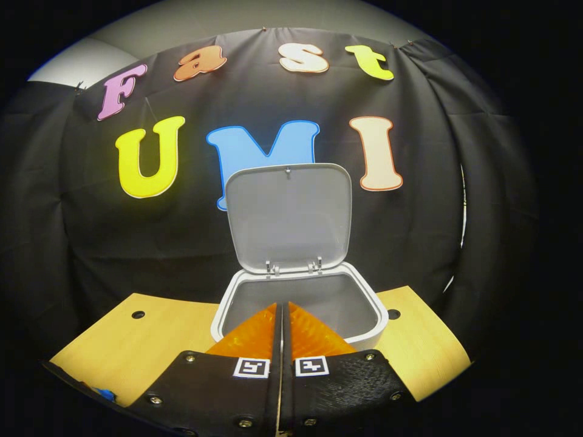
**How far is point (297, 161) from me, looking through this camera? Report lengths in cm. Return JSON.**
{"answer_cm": 56.3}

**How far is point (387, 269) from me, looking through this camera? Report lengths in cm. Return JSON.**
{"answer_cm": 65.3}

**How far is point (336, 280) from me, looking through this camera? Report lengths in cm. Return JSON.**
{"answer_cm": 31.4}

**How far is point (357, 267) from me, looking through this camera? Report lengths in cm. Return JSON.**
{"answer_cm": 64.6}

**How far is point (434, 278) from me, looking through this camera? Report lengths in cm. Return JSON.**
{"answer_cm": 64.4}

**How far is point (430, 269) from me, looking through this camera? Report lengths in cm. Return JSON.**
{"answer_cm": 64.0}

